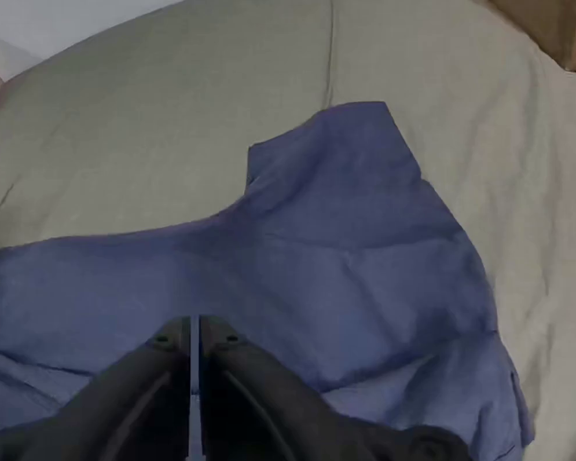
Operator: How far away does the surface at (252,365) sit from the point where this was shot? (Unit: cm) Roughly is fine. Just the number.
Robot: 8
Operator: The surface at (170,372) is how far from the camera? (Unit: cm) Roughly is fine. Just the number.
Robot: 7
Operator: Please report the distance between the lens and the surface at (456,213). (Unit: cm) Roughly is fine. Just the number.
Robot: 28
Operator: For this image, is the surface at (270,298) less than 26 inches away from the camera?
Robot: Yes.
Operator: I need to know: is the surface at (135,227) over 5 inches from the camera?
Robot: Yes.
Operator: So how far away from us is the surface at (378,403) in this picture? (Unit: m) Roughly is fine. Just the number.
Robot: 0.21
